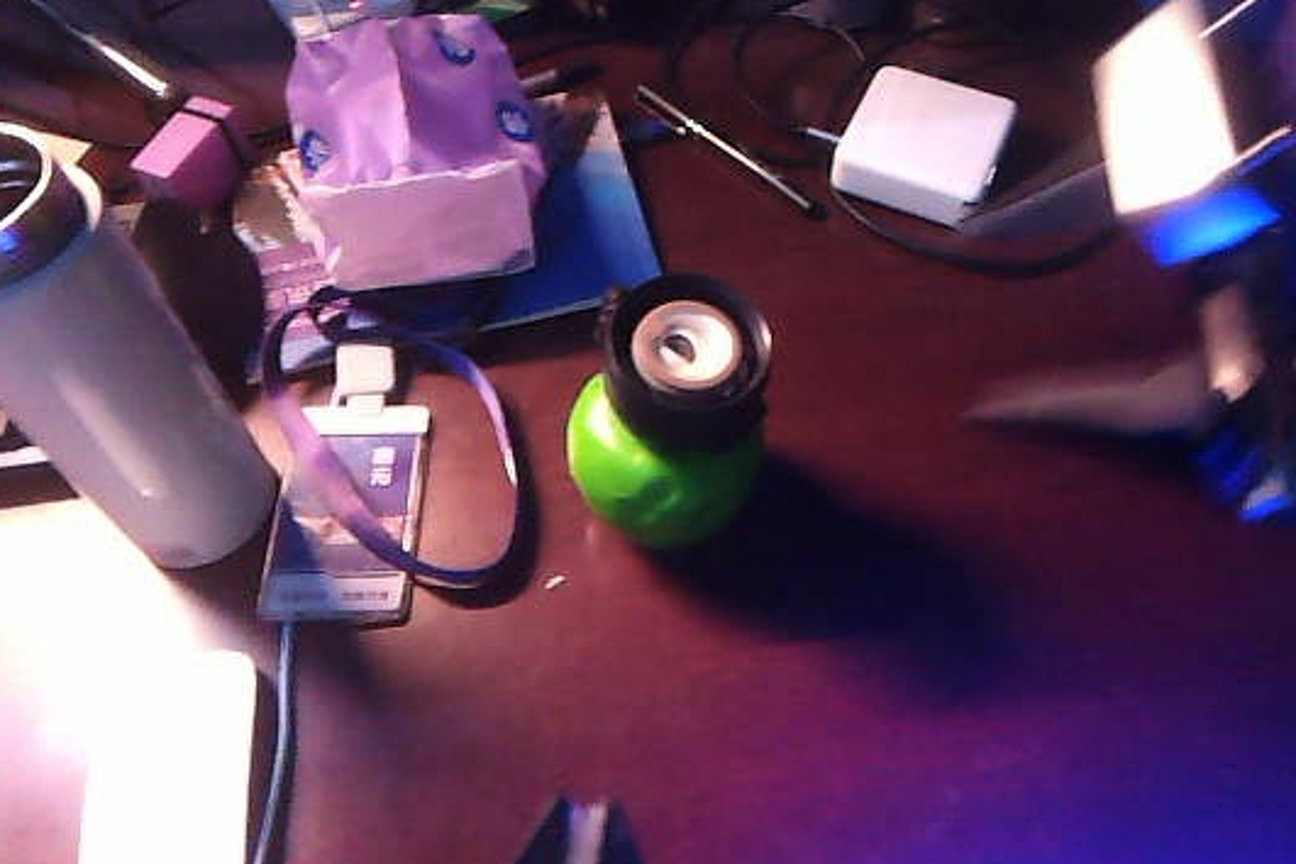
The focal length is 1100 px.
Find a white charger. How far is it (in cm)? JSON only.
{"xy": [918, 152], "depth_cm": 57.6}
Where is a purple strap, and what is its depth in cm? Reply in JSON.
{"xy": [333, 482], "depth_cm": 49.3}
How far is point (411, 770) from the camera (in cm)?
42.8
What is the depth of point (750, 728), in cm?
43.4
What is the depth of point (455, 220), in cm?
51.2
